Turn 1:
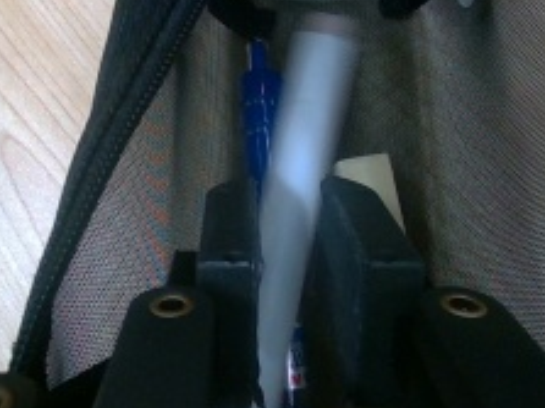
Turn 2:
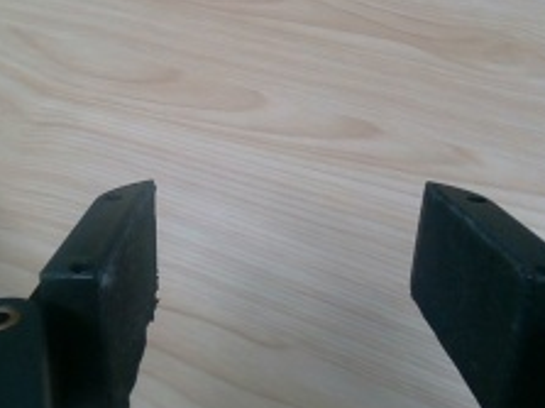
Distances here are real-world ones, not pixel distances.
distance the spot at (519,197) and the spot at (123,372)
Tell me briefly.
Just about 6.5 inches.
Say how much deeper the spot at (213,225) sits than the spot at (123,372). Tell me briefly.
4.6 inches, approximately.
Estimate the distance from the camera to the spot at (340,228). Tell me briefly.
Approximately 7.6 inches.
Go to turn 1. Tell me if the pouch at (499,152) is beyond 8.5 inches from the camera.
No
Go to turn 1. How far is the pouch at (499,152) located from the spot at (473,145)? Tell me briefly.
About 0.3 inches apart.
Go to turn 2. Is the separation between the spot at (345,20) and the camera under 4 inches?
No
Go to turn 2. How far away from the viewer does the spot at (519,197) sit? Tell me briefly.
Depth: 7.8 inches.
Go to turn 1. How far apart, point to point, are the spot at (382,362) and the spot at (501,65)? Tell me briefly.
About 4.1 inches apart.
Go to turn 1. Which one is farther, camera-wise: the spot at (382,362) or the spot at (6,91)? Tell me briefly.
The spot at (6,91).
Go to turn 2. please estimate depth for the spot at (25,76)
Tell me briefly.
9.5 inches.
